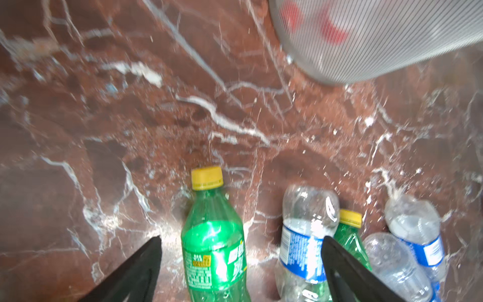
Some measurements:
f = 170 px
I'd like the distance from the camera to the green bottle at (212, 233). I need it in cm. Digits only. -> 14.6
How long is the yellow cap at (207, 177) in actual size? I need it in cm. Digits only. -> 2.9
